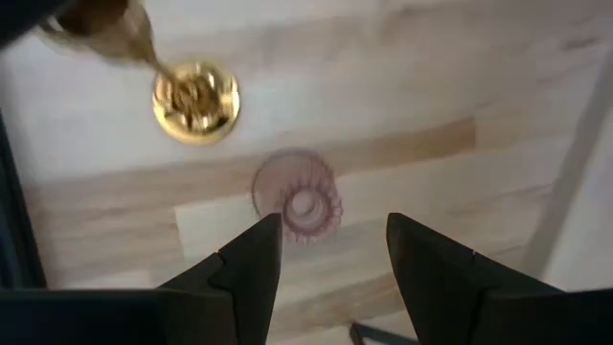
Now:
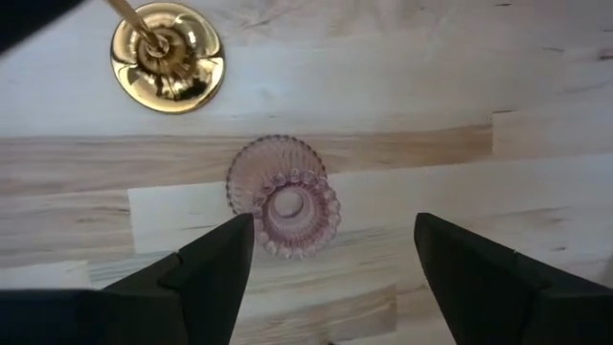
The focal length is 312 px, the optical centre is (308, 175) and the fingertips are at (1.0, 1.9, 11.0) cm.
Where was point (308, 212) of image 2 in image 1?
[319, 209]
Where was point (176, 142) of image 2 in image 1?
[208, 166]
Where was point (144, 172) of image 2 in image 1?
[185, 192]
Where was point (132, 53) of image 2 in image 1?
[169, 99]
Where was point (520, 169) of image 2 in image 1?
[505, 155]
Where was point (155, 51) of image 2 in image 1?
[186, 95]
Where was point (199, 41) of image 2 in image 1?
[218, 83]
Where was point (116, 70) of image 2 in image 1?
[157, 115]
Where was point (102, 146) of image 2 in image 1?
[151, 176]
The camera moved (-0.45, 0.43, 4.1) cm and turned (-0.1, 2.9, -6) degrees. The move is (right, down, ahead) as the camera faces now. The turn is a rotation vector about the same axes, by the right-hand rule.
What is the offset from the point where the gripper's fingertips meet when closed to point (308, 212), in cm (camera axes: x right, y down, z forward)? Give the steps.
Same point in image 1: (319, 209)
Lens distortion: small
Without the rotation = (319, 209) rotated by (0.1, -2.9, 6) degrees = (300, 209)
Disparity in x = 300 - 308 = -8 px, too small to triangulate
Depth by eye ≈ 14.8 cm
Right of the camera = (x - centre x) * depth / focal length = (308 - 308) * 14.8 / 312 = 0.0 cm
Down from the camera = (y - centre y) * depth / focal length = (212 - 175) * 14.8 / 312 = 1.8 cm
Offset = (right, down, depth) - fingertips = (0.0, 1.8, 14.8) - (1.0, 1.9, 11.0) = (-1.0, -0.1, 3.8) cm
Would the fingertips close on that exact spot? no
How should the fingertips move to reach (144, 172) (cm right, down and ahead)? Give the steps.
Same point in image 1: (185, 192)
Lens distortion: small, but the point shifts too little to triangulate reliably
Depth by eye ≈ 19.5 cm
Right of the camera ≈ -10.4 cm
Down from the camera ≈ -0.2 cm
Offset = (right, down, depth) - fingertips = (-10.4, -0.2, 19.5) - (1.0, 1.9, 11.0) = (-11.4, -2.1, 8.5) cm
Would the fingertips close on that exact spot? no
